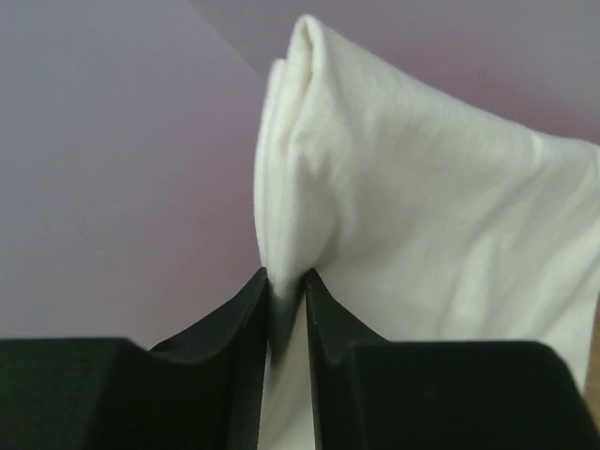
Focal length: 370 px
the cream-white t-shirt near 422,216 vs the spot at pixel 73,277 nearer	the cream-white t-shirt near 422,216
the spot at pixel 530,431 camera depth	0.028m
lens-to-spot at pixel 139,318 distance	0.338m
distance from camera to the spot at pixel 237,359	0.070m
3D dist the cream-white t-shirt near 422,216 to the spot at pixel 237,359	0.167m
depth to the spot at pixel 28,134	0.237m
